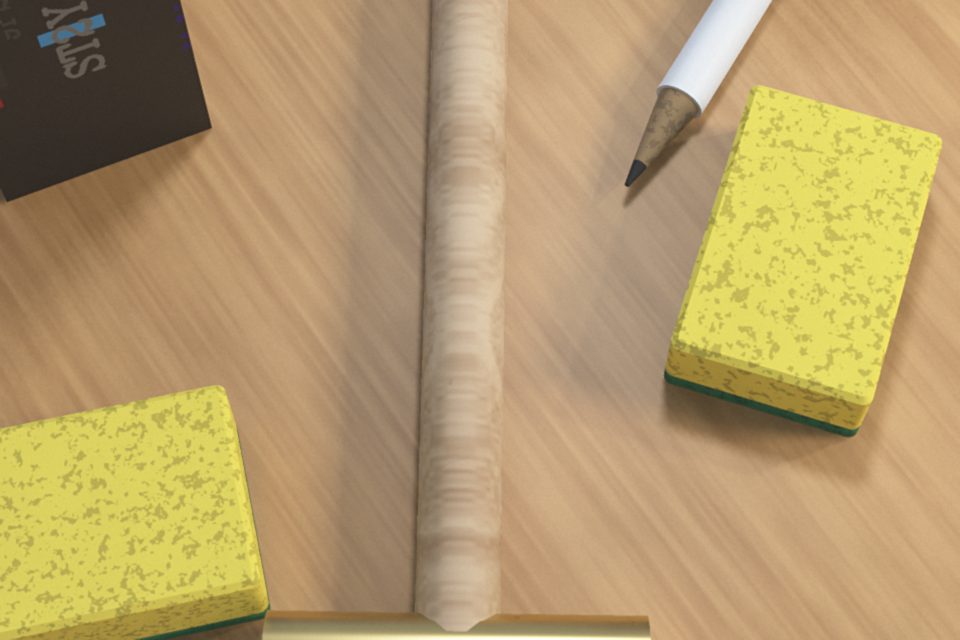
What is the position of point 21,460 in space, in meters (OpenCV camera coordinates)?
(-0.133, 0.041, 0.600)

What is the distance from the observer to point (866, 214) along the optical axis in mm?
637

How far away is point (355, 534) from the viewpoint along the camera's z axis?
628 millimetres

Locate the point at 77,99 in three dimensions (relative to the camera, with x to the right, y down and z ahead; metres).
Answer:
(-0.123, -0.068, 0.636)

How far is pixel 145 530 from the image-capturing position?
1.941ft

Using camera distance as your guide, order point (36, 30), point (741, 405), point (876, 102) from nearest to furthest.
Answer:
1. point (36, 30)
2. point (741, 405)
3. point (876, 102)

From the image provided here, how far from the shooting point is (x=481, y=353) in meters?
0.626

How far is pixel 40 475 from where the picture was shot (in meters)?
0.598

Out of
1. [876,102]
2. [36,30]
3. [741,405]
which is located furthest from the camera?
[876,102]

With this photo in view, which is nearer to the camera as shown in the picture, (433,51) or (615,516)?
(615,516)

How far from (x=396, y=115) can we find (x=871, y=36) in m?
0.162

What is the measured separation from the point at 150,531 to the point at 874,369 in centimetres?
21.7

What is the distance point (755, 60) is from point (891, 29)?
0.048 meters

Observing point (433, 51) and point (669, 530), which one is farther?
point (433, 51)

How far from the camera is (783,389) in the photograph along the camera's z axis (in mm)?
622

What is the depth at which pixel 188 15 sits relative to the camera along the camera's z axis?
2.302 ft

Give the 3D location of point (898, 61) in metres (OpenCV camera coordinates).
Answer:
(0.140, -0.086, 0.694)

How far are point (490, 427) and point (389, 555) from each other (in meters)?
0.050

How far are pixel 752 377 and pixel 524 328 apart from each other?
77mm

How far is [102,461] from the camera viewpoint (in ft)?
1.969

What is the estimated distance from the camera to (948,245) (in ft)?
2.187

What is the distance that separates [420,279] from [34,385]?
125 mm
